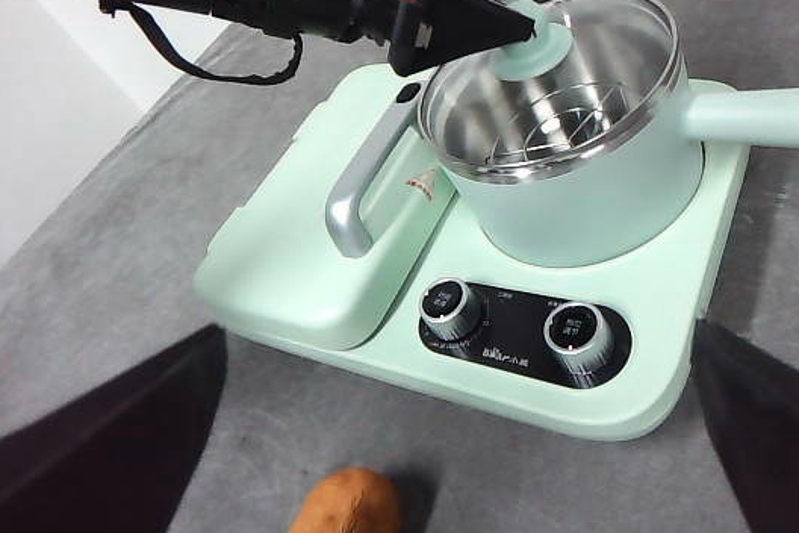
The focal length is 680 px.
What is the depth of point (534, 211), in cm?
38.0
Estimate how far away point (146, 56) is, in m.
1.389
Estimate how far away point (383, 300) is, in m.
0.439
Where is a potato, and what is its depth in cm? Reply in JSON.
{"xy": [350, 511], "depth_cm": 37.0}
